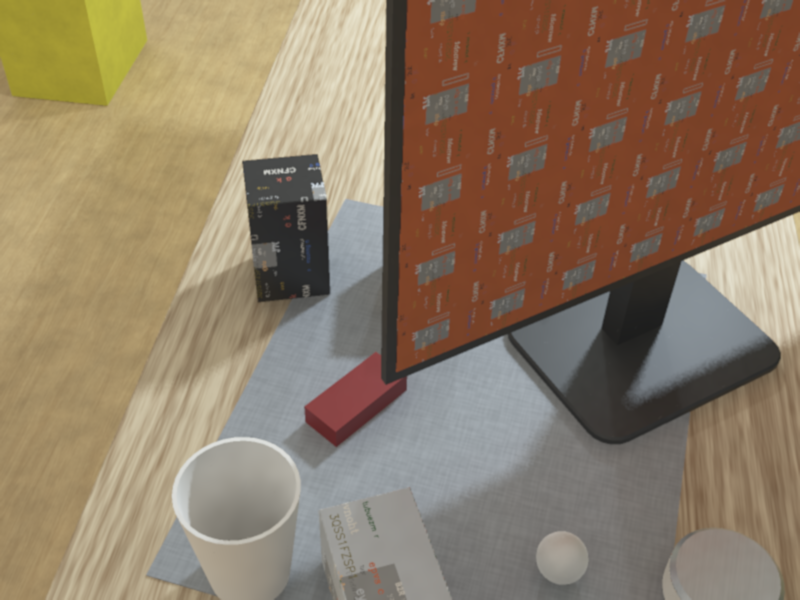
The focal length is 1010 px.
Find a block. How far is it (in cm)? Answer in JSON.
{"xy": [352, 401], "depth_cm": 88.1}
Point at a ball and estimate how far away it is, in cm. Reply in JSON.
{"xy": [562, 558], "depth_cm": 76.0}
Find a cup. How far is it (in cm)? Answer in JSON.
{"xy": [240, 508], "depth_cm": 78.2}
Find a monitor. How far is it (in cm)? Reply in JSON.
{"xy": [585, 191], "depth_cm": 75.3}
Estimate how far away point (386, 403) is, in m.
0.90
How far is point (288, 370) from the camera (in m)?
0.93
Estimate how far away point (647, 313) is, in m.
0.94
